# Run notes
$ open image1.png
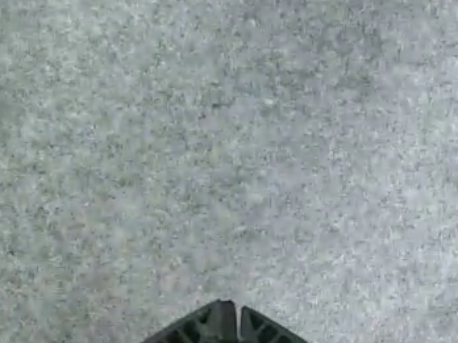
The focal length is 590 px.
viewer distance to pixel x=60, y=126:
10.7 inches.
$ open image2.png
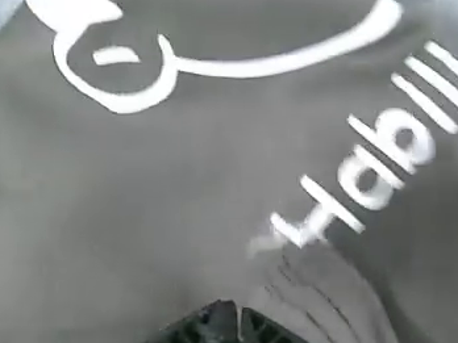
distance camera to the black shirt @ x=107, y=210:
6.5 inches.
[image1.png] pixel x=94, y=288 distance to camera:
10.7 inches.
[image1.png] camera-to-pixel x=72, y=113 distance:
10.7 inches.
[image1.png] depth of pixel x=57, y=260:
10.6 inches.
